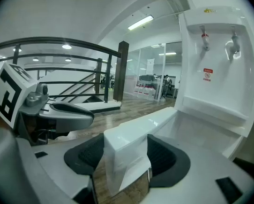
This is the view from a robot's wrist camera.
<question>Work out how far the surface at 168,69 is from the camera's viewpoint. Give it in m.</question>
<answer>5.079 meters.</answer>
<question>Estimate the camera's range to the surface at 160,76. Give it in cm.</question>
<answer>261.0 centimeters.</answer>
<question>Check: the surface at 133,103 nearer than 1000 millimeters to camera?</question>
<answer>Nope.</answer>
